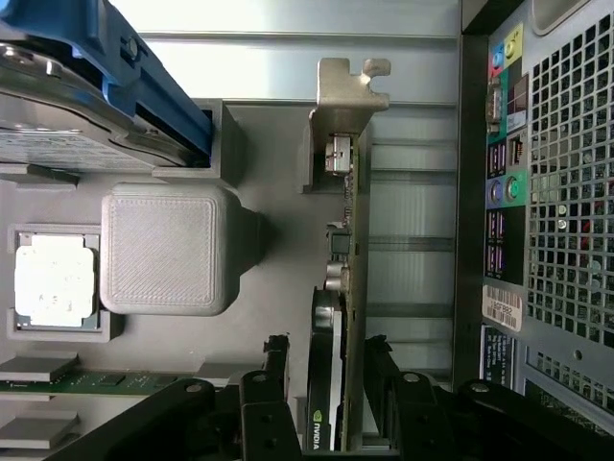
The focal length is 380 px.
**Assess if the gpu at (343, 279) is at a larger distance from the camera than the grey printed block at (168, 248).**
yes

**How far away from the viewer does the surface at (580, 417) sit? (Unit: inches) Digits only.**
5.9

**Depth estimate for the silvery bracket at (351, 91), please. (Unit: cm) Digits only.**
10.0

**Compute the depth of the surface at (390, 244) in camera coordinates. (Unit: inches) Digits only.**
9.0

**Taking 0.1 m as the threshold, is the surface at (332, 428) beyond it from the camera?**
yes

